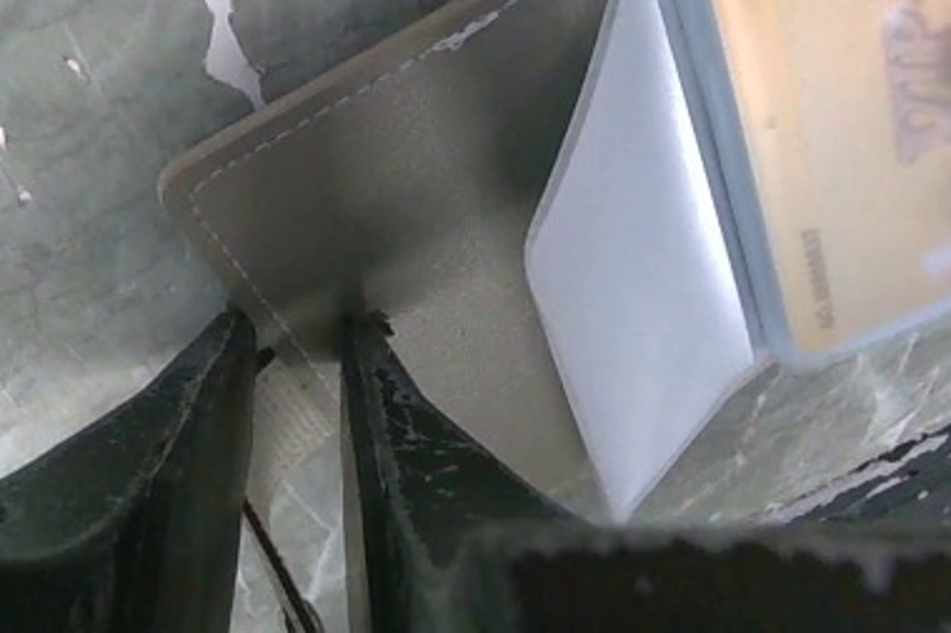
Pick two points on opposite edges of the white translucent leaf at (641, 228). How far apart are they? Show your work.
Real span ≈ 3.1 cm
Endpoints: (523, 259), (715, 210)
Apparent span = √((715 − 523)² + (259 − 210)²) = 198 px
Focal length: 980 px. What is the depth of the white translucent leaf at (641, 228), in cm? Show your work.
Distance from the camera = focal length × real span ÷ apparent span = 980 × 3.1 ÷ 198 = 15.3 cm
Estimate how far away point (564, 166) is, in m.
0.146
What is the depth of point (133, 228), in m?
0.137
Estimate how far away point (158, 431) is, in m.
0.096
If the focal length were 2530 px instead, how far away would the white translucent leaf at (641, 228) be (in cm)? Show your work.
Distance from the camera = focal length × real span ÷ apparent span = 2530 × 3.1 ÷ 198 = 39.6 cm
